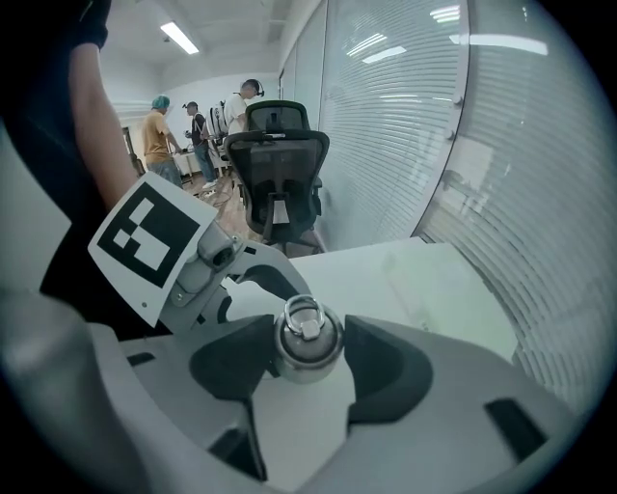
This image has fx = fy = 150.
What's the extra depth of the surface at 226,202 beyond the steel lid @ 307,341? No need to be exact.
2062 mm

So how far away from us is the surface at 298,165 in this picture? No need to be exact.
713 mm

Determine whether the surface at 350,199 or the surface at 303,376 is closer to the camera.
the surface at 303,376

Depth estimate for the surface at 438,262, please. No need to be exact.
255 mm

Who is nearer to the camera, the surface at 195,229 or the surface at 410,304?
the surface at 195,229

